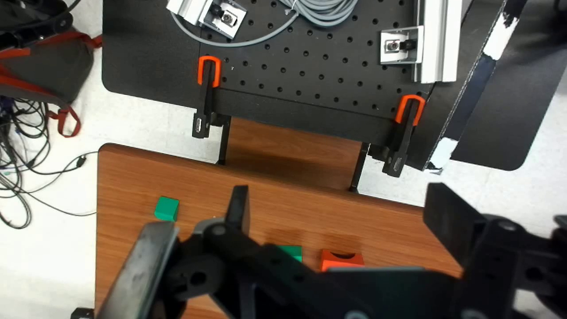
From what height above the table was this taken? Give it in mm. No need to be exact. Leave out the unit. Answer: 451
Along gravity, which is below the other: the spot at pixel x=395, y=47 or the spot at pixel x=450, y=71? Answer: spot at pixel x=395, y=47
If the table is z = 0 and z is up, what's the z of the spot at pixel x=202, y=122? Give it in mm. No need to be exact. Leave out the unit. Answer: 19
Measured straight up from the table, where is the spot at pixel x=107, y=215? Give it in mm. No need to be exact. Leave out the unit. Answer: 0
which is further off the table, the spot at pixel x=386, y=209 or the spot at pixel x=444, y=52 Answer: spot at pixel x=444, y=52
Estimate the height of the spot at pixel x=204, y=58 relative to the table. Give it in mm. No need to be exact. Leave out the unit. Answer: 17
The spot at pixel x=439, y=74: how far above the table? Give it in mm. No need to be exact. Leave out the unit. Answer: 37
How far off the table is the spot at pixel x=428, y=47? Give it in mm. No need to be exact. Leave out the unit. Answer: 36
